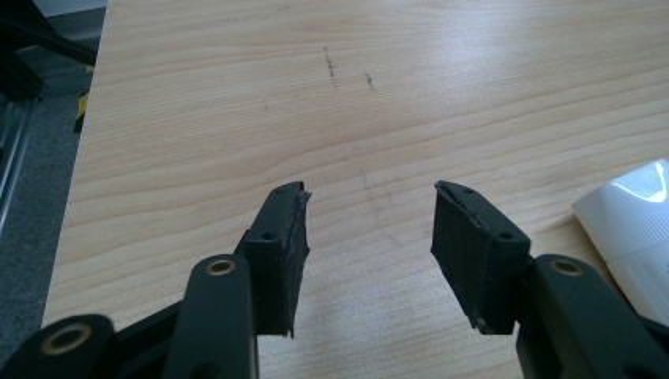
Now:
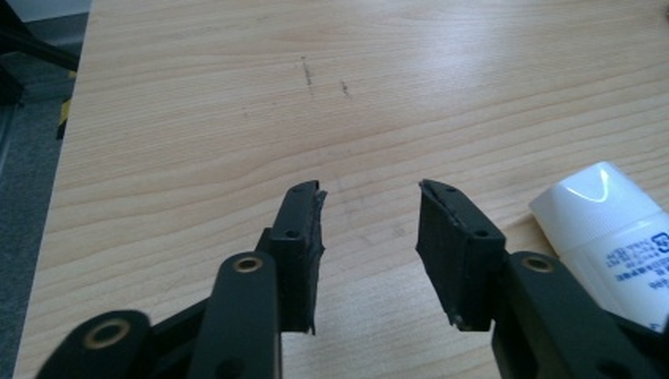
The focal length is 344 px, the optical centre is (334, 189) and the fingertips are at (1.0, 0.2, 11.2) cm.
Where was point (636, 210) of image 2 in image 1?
out of view
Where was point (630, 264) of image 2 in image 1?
out of view
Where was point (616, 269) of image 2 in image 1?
out of view
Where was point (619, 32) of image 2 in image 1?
[661, 21]
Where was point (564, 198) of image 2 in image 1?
[616, 198]
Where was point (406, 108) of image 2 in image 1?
[434, 101]
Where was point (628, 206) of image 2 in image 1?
out of view
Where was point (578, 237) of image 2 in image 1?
[632, 242]
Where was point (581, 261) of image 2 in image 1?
[635, 268]
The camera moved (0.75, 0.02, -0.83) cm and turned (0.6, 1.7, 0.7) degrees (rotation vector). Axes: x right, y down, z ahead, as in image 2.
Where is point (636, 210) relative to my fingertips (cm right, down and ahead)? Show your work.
In image 1: out of view, so can't triangulate
Depth by eye ≈ 12.3 cm
Right of the camera = (x - centre x) * depth / focal length = (636 - 334) * 12.3 / 344 = 10.8 cm
Down from the camera = (y - centre y) * depth / focal length = (210 - 189) * 12.3 / 344 = 0.8 cm
From the fingertips = (right, down, depth) - fingertips = (10.8, 0.8, 12.3) - (1.0, 0.2, 11.2) = (9.8, 0.6, 1.1) cm
Between the fingers? no
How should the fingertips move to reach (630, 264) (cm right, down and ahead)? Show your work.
In image 1: out of view, so can't triangulate
Depth by eye ≈ 11.8 cm
Right of the camera = (x - centre x) * depth / focal length = (630 - 334) * 11.8 / 344 = 10.2 cm
Down from the camera = (y - centre y) * depth / focal length = (264 - 189) * 11.8 / 344 = 2.6 cm
From the fingertips = (right, down, depth) - fingertips = (10.2, 2.6, 11.8) - (1.0, 0.2, 11.2) = (9.2, 2.4, 0.6) cm
Between the fingers? no
